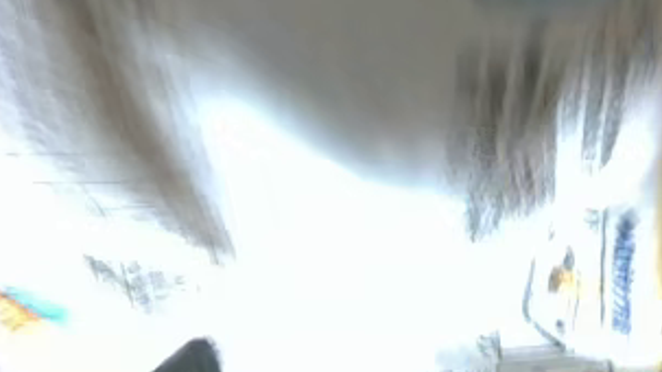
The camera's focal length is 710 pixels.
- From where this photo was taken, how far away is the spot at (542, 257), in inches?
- In camera coordinates, the spot at (542, 257) has a depth of 6.0 in.
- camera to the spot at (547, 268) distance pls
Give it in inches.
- The camera is separated from the spot at (547, 268) by 6.0 in.
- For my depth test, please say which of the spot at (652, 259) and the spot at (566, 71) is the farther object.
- As for the spot at (652, 259) and the spot at (566, 71), the farther away is the spot at (652, 259).
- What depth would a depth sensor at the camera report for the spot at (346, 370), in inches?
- The z-distance from the camera to the spot at (346, 370) is 6.7 in.
